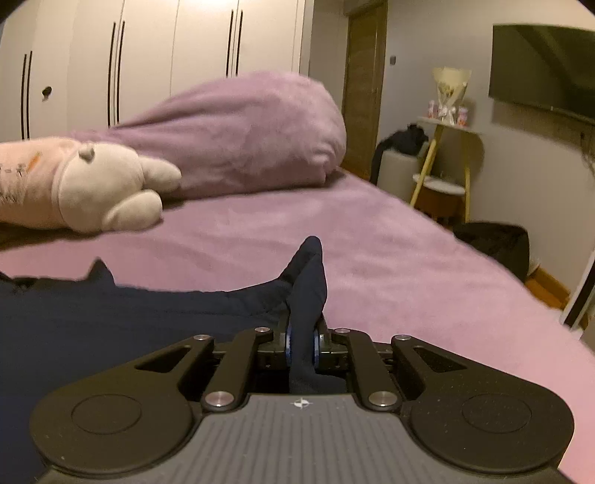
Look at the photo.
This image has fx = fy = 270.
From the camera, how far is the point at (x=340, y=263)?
11 inches
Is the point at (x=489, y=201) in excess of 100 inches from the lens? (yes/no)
No
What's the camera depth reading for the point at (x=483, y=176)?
60 inches
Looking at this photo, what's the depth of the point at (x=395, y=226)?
15 inches
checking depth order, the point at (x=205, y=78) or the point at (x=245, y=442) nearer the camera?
The point at (x=245, y=442)
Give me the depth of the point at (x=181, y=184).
17 inches
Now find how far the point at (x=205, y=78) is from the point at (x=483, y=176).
75 inches
